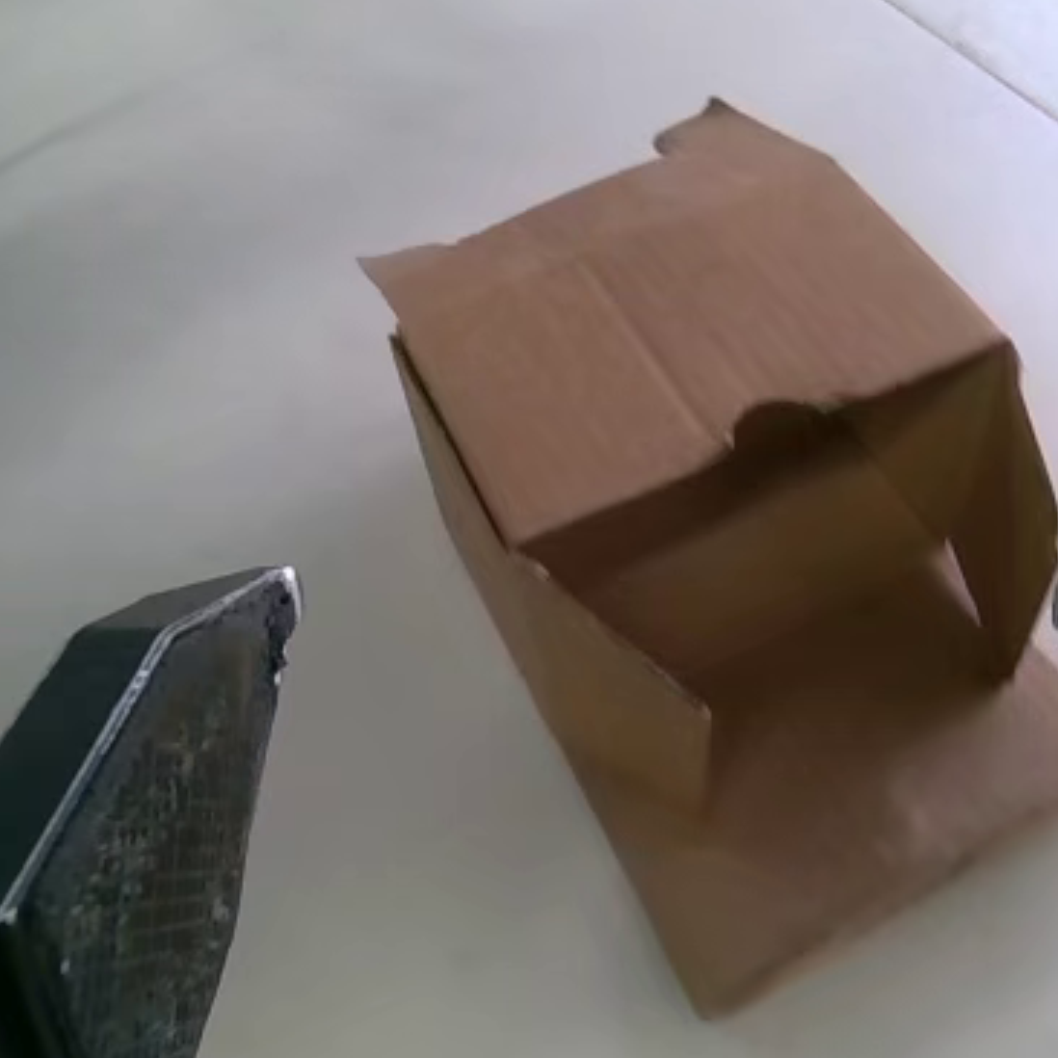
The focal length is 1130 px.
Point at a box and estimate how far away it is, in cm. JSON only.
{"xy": [724, 426], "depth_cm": 18.3}
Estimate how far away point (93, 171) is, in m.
0.35
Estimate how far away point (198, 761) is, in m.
0.08
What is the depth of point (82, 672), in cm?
7.1
